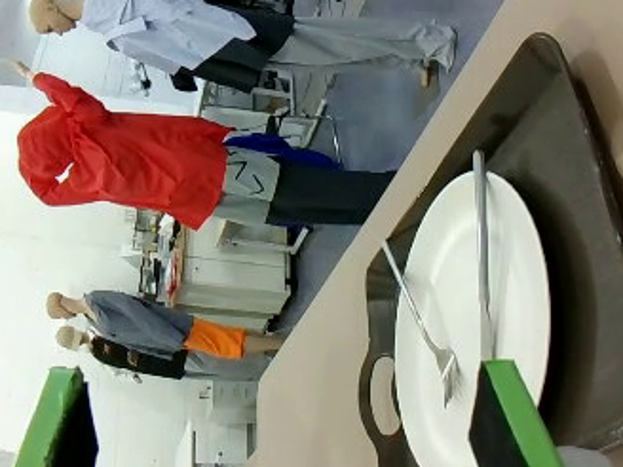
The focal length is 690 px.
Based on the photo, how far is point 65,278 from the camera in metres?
5.502

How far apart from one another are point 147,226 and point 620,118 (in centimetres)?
509.6

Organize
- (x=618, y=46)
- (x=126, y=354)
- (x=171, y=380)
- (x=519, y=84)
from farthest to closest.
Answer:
1. (x=171, y=380)
2. (x=126, y=354)
3. (x=519, y=84)
4. (x=618, y=46)

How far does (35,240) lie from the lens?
5561mm

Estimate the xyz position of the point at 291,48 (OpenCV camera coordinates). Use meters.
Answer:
(-0.070, -0.663, 2.401)

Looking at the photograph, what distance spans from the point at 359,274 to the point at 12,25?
453.7 centimetres

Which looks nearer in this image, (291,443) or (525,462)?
(525,462)

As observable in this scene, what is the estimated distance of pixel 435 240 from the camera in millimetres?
611

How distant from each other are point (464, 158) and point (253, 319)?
426.3cm

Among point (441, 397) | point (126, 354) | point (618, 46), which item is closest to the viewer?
point (618, 46)

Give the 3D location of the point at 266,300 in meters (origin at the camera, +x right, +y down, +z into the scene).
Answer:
(-0.300, 0.457, 4.628)

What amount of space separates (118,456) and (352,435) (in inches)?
180.10

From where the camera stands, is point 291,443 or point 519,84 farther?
point 291,443

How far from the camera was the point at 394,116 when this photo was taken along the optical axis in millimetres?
3134

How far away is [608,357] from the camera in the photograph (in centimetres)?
38.3

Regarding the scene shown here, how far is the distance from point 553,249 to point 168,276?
4.244m

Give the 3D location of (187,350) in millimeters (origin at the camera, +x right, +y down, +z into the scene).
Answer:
(-811, 770, 4412)

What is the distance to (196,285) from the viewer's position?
4.459m

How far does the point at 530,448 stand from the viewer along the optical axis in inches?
4.21

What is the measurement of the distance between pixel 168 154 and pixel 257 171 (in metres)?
0.325

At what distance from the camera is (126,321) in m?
4.218

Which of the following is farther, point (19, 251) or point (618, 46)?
point (19, 251)

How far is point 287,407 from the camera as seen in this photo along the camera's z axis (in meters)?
1.140
